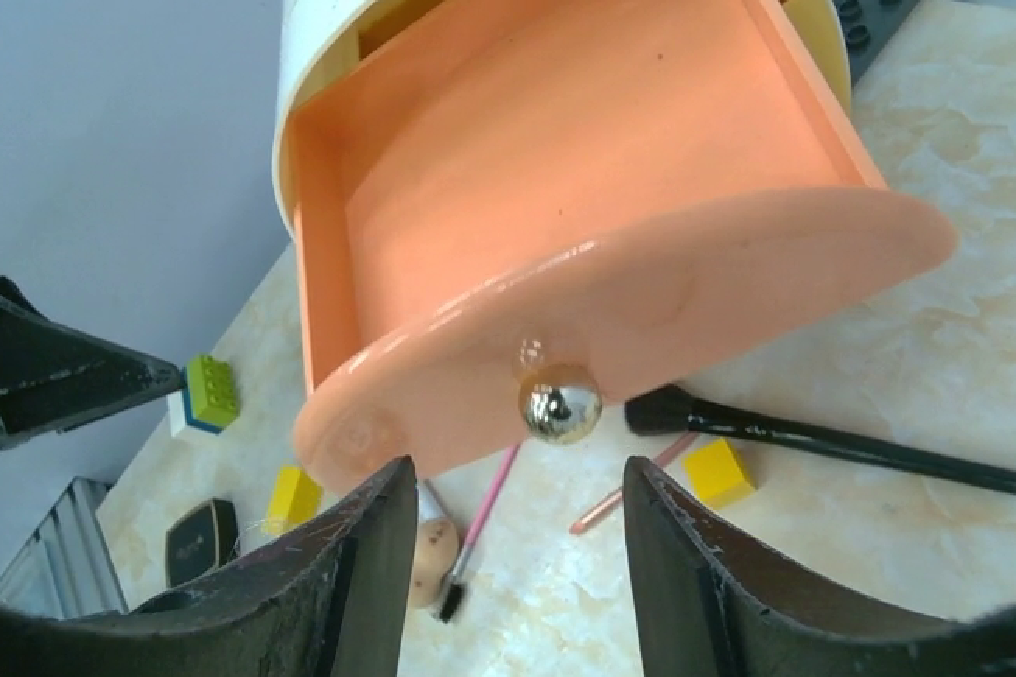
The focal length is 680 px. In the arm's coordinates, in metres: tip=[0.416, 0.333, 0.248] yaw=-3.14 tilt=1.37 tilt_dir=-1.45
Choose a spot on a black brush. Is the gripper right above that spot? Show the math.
Black brush: at (663, 411)
Spot straight below the gripper: (754, 605)
Gap right in the picture ≈ -0.031 m
Gap up in the picture ≈ 0.102 m
Picture right, in the arm's axes = (cos(yaw), sin(yaw)) = (cos(-3.14), sin(-3.14)) = (-1.000, -0.002)
Picture up, in the arm's axes = (-sin(yaw), cos(yaw)) = (0.002, -1.000)
Move = gap right × picture right + gap up × picture up = -0.031 × (-1.000, -0.002) + 0.102 × (0.002, -1.000) = (0.031, -0.102) m
Goal = tip + move = (0.416, 0.333) + (0.031, -0.102) = (0.447, 0.231) m
Distance to move = √(0.031² + (-0.102)²) = 0.107 m
Lined up (within 0.02 m)? 0.107 ≥ 0.02, so no
